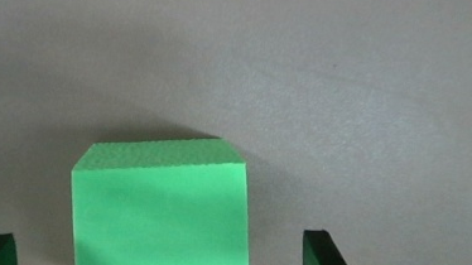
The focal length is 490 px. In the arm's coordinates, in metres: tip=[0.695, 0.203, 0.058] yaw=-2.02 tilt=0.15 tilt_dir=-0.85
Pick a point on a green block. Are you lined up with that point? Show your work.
Green block: pixel (159, 206)
Spot straight below the gripper: (159, 237)
Gap right in the picture ≈ -0.001 m
Gap up in the picture ≈ 0.011 m
Picture right, in the arm's axes = (cos(yaw), sin(yaw)) = (cos(-2.02), sin(-2.02)) = (-0.434, -0.901)
Picture up, in the arm's axes = (-sin(yaw), cos(yaw)) = (0.901, -0.434)
Move = gap right * picture right + gap up * picture up = -0.001 * (-0.434, -0.901) + 0.011 * (0.901, -0.434) = (0.010, -0.004) m
Goal = tip + move = (0.695, 0.203) + (0.010, -0.004) = (0.705, 0.199) m
Distance to move = sqrt(0.010^2 + (-0.004)^2) = 0.011 m
Lined up (within 0.02 m)? 0.011 < 0.02, so yes
